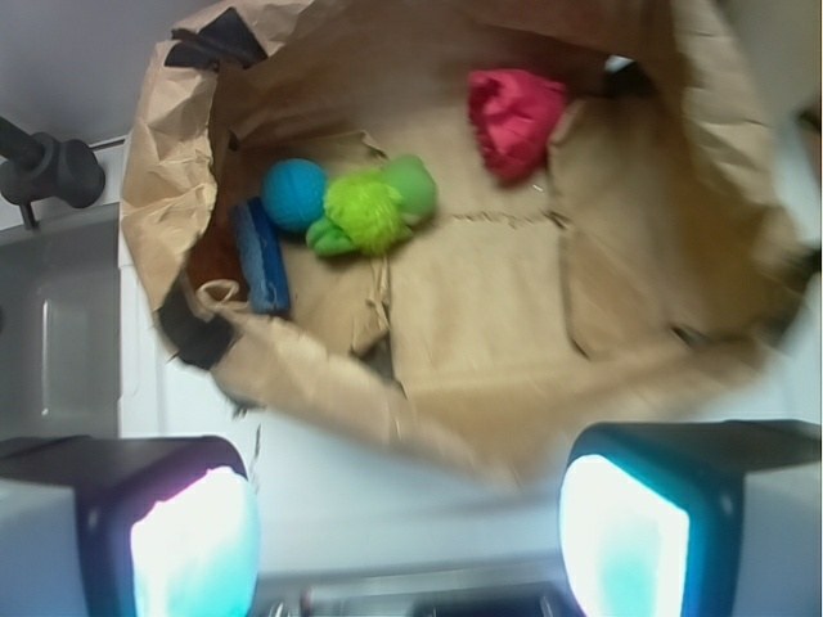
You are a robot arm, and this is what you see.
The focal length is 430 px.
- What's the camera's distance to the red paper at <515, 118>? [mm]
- 216mm
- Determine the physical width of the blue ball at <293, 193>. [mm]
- 34mm
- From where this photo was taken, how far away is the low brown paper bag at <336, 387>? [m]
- 0.121m
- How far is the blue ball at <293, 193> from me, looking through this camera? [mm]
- 226mm
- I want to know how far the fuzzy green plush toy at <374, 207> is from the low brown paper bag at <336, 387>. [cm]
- 12.7cm
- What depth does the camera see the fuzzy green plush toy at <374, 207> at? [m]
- 0.222m
